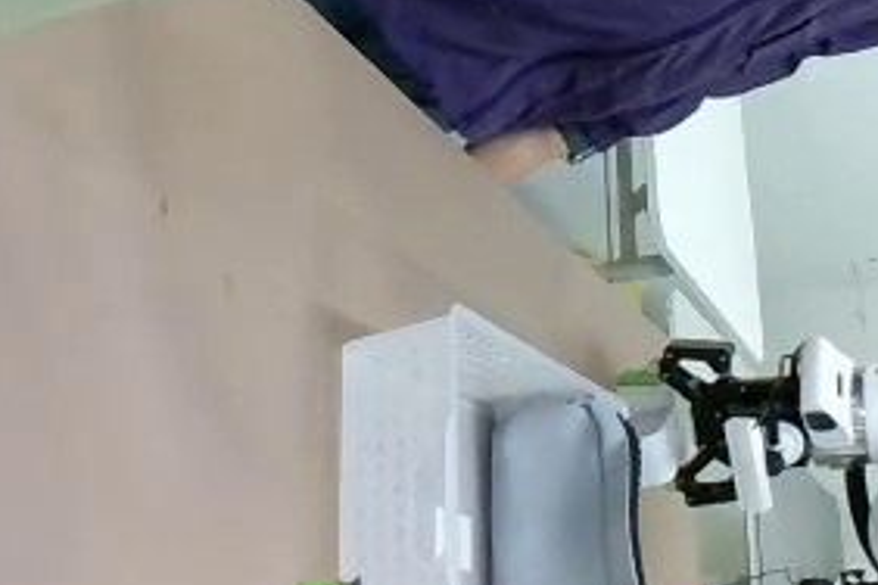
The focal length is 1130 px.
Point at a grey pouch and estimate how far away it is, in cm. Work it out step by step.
Position in the image: (568, 577)
Edges: (488, 573), (644, 566)
Size in pixels = √((644 − 488)² + (573 − 566)²) = 156 px
Physical size ≈ 10.1 cm
Depth = focal length × physical size / size in pixels = 1130 × 10.1 / 156 = 73.2 cm
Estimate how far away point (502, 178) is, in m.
0.887
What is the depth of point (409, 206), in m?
0.711
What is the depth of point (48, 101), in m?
0.419
